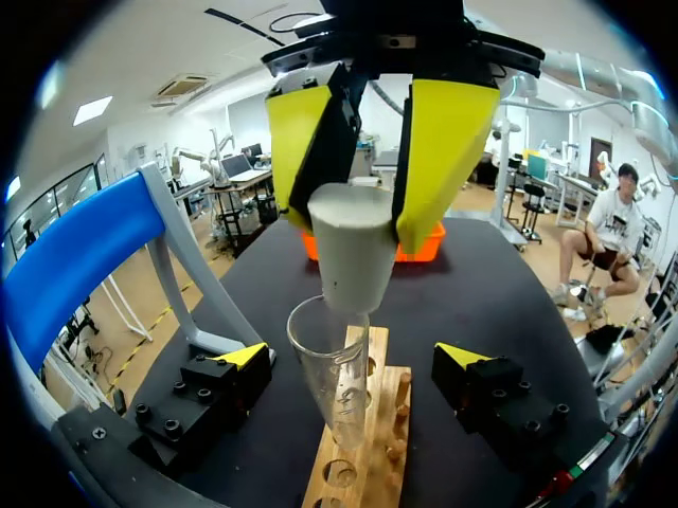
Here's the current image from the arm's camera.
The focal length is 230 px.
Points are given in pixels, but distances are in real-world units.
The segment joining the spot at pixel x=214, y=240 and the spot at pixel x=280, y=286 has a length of 272.0 cm.
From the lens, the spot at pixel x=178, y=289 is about 24.0 cm away.
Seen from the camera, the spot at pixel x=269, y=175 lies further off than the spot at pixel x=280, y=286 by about 155.5 cm.
